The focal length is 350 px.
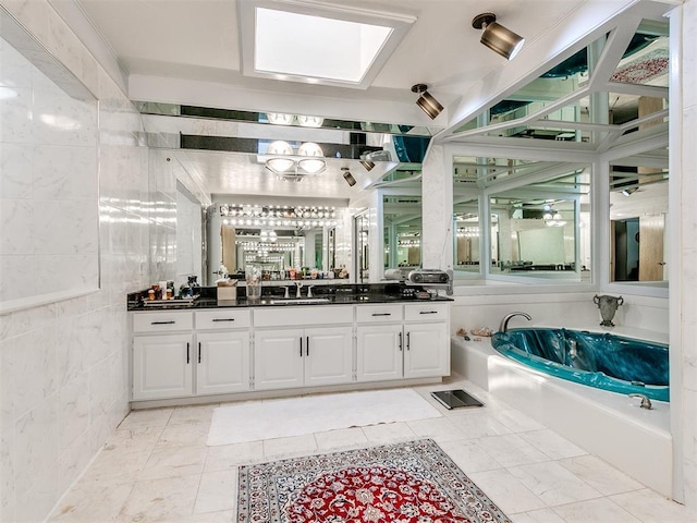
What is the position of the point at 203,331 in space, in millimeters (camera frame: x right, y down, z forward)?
(-1151, 556, 2775)

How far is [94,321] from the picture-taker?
2.10 metres

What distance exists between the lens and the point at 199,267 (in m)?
3.39

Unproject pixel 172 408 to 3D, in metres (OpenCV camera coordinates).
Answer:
(-1.40, 1.17, 2.79)

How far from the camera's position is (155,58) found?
253 centimetres

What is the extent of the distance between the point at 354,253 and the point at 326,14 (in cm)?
219

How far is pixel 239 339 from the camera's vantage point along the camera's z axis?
284 cm

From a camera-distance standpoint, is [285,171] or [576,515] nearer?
[576,515]

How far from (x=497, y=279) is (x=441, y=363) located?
1.45m

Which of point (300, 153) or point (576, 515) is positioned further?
point (300, 153)

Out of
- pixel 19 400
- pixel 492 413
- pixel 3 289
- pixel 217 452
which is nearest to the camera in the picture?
pixel 19 400

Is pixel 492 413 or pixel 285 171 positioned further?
pixel 285 171

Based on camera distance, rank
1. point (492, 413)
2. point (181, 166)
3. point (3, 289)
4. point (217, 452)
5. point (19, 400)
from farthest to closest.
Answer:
1. point (181, 166)
2. point (492, 413)
3. point (217, 452)
4. point (3, 289)
5. point (19, 400)

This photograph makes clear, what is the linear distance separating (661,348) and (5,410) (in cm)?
435

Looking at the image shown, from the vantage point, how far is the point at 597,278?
398cm

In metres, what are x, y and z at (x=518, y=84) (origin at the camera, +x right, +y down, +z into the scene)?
(1.23, -1.28, 2.54)

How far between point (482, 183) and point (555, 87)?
55.4 inches

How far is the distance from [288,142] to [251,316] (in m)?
1.63

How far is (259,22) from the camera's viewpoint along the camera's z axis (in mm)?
2215

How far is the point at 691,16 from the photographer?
168 centimetres

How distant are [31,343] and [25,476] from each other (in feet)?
1.79

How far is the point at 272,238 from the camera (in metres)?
3.54

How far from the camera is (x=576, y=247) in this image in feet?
13.7
